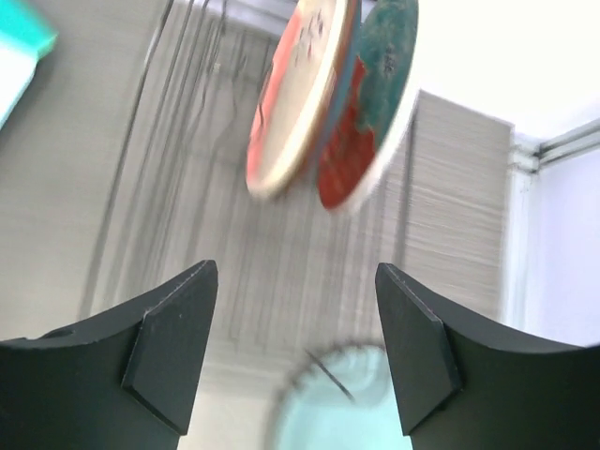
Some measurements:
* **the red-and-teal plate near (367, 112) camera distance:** 35.9 cm.
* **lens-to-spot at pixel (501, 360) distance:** 5.6 cm.
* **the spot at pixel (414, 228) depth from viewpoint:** 47.9 cm.
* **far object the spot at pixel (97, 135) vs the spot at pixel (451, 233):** The spot at pixel (451, 233).
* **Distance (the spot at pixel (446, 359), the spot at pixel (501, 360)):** 2.2 cm.
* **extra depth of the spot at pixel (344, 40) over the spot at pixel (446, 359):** 16.8 cm.
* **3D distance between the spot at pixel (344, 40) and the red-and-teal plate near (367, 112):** 12.0 cm.
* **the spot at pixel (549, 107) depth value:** 50.7 cm.
